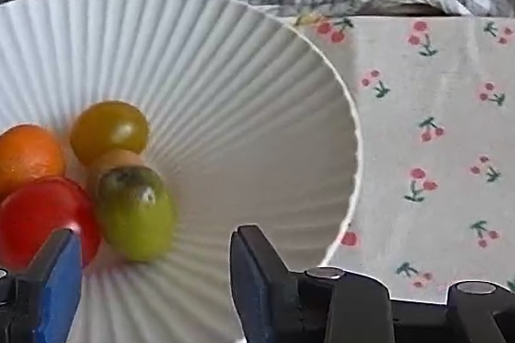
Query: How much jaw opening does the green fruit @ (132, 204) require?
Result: 26mm
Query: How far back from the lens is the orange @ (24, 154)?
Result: 259mm
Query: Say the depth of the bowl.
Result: 267mm
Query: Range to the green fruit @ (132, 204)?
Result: 228mm
